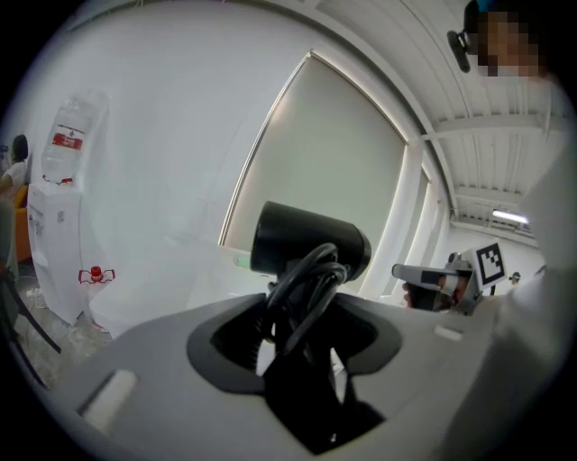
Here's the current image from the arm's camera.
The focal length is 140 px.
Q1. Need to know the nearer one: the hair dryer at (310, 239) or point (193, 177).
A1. The hair dryer at (310, 239)

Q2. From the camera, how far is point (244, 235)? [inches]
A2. About 31.6 in

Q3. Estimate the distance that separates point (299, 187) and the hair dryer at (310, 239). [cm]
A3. About 81.1 cm

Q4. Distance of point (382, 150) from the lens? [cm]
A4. About 108.5 cm

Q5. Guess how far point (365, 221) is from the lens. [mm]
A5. About 1149 mm

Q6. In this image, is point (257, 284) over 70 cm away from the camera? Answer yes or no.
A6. No

